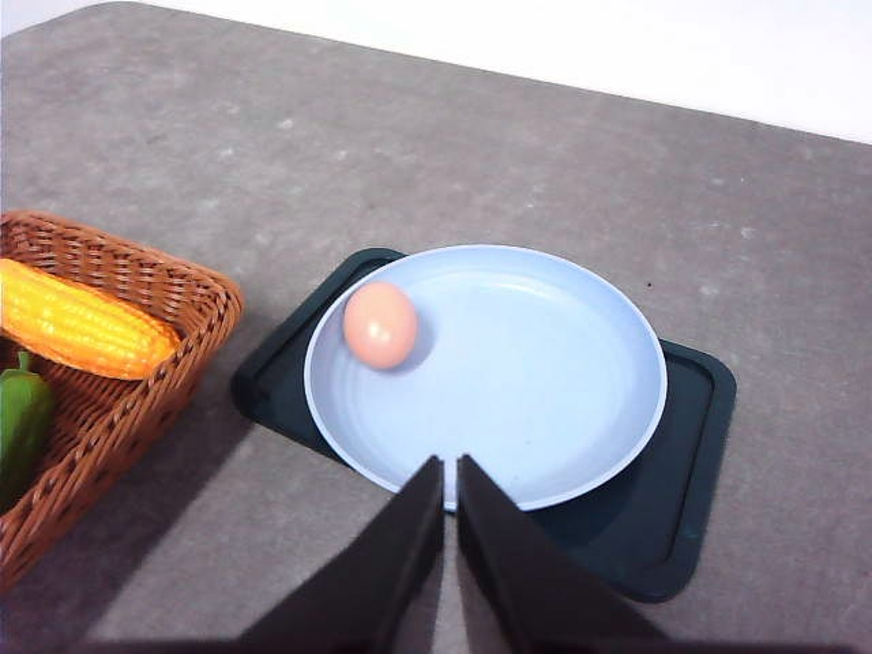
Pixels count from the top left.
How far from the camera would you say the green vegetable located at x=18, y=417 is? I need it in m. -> 0.298 metres
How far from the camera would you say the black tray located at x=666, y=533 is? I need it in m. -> 0.299 metres
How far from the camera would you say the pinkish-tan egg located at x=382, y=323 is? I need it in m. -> 0.346 metres
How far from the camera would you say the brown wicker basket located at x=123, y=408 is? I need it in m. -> 0.279 metres
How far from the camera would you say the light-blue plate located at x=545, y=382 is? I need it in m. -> 0.359 metres
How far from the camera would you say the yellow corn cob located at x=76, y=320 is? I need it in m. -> 0.335 metres
